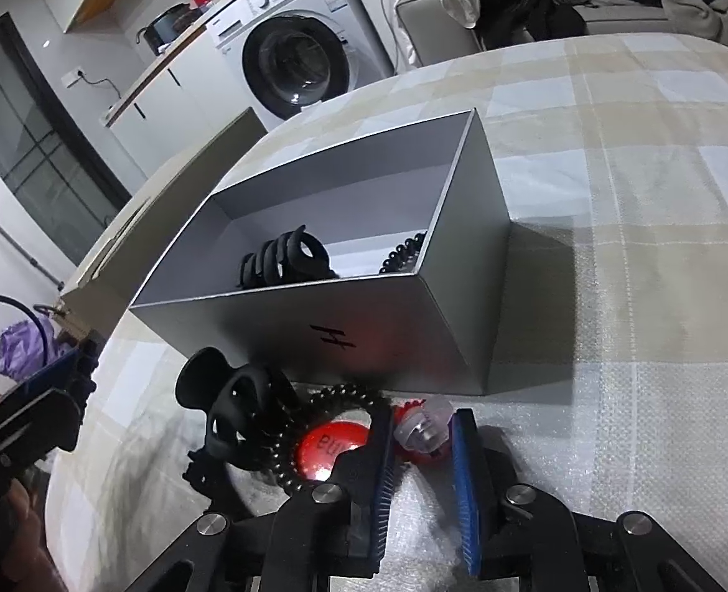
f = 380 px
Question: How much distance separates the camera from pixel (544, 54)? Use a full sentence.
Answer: The estimated depth of pixel (544, 54) from the camera is 335 millimetres.

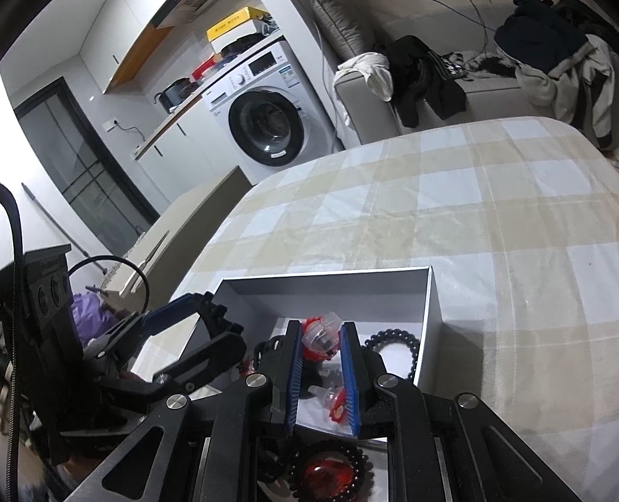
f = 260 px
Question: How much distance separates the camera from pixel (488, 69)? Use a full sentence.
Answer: The estimated depth of pixel (488, 69) from the camera is 731 millimetres.

